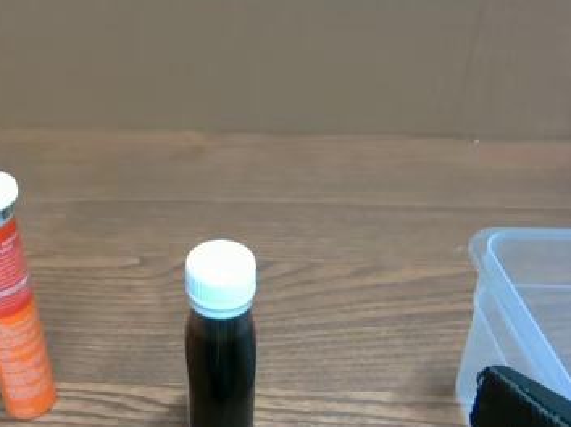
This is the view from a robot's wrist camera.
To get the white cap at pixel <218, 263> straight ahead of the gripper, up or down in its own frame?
Down
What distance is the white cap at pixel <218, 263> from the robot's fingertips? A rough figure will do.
Approx. 5 inches
